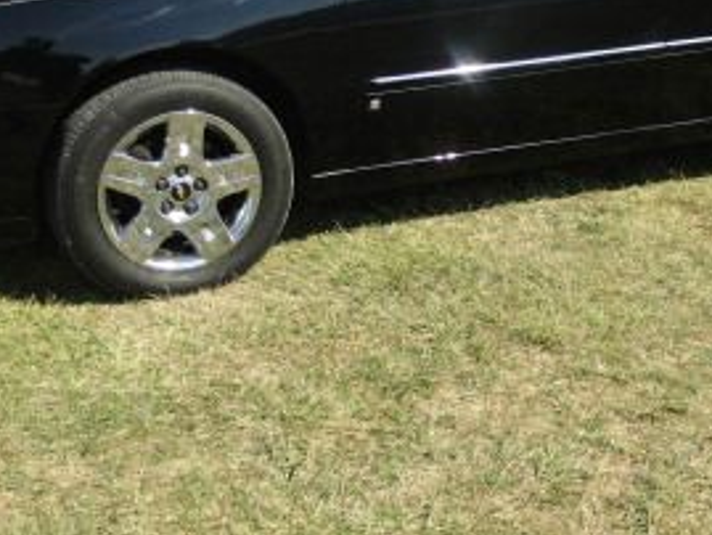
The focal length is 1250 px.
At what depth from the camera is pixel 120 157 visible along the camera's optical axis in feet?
12.2

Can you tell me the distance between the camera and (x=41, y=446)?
311 centimetres

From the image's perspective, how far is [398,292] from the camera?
391 cm

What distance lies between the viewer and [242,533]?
2.73 meters

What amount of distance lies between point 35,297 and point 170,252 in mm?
422

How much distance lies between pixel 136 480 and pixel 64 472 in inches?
7.0

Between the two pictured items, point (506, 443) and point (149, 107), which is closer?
point (506, 443)

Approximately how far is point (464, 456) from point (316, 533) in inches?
17.9

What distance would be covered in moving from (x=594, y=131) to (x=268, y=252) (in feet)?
4.05

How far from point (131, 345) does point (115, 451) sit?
1.85 feet

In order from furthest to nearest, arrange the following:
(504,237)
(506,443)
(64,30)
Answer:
(504,237), (64,30), (506,443)

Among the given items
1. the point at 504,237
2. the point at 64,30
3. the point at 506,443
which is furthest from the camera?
the point at 504,237

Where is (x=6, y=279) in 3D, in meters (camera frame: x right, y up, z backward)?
(-1.10, -0.03, -4.05)

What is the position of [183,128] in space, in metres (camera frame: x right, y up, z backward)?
(-0.52, 0.42, -3.79)

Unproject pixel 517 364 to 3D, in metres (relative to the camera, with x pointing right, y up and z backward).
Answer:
(0.44, -0.26, -3.45)

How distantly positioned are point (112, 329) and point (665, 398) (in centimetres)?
157

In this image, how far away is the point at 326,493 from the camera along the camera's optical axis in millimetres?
2870

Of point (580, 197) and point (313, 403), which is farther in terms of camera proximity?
point (580, 197)

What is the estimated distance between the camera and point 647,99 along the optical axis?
445 centimetres

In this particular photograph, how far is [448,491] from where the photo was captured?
287cm

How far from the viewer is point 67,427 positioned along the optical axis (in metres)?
3.19

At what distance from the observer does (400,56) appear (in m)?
4.00

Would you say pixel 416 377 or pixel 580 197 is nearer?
pixel 416 377
